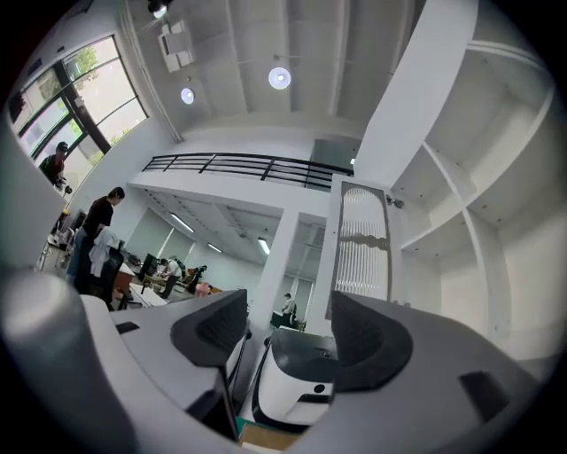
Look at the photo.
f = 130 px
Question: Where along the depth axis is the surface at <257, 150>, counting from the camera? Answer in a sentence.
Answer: The distance from the camera to the surface at <257, 150> is 318.4 cm.

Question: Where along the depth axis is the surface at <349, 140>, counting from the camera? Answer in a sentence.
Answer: The distance from the camera to the surface at <349, 140> is 293.3 cm.

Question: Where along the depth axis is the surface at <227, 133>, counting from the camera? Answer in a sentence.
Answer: The distance from the camera to the surface at <227, 133> is 361.9 cm.

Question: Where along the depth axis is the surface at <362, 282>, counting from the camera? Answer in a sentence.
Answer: The distance from the camera to the surface at <362, 282> is 38.2 cm.

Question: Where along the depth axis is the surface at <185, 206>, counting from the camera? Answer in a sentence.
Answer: The distance from the camera to the surface at <185, 206> is 332.5 cm.

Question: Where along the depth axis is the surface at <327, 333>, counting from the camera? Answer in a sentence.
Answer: The distance from the camera to the surface at <327, 333> is 31.8 cm.

